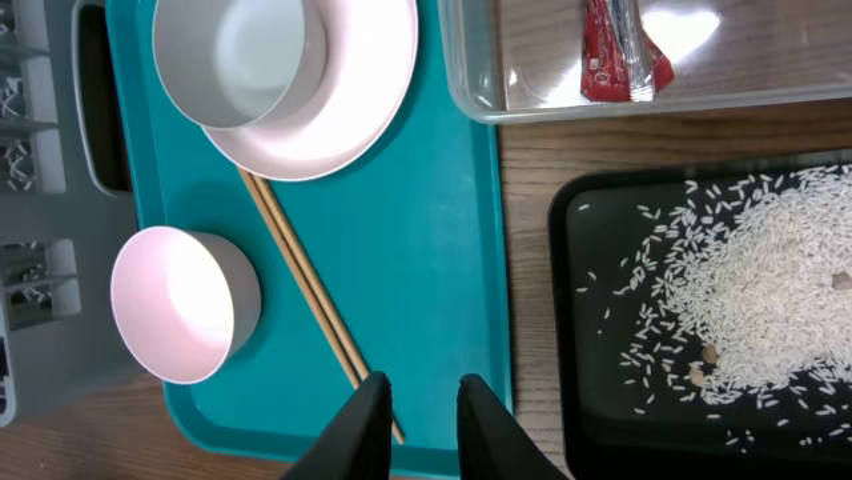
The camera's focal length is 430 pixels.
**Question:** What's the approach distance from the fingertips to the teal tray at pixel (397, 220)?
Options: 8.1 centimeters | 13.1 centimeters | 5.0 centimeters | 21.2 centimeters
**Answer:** 21.2 centimeters

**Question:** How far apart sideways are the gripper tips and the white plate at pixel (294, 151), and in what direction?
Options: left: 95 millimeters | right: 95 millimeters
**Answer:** left: 95 millimeters

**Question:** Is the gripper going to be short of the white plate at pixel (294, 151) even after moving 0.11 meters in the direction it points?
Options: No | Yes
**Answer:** Yes

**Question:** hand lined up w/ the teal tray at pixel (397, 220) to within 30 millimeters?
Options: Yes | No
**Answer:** No

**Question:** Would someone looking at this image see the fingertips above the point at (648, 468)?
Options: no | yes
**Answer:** yes

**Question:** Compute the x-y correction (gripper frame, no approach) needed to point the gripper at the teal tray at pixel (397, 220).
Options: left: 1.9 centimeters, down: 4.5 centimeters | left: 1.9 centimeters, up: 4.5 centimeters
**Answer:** left: 1.9 centimeters, down: 4.5 centimeters

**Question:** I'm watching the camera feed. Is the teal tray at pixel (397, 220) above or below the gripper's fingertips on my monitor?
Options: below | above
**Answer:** above

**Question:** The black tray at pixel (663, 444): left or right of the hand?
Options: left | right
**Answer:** right

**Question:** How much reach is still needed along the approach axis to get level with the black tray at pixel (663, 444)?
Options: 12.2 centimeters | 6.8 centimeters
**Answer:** 12.2 centimeters

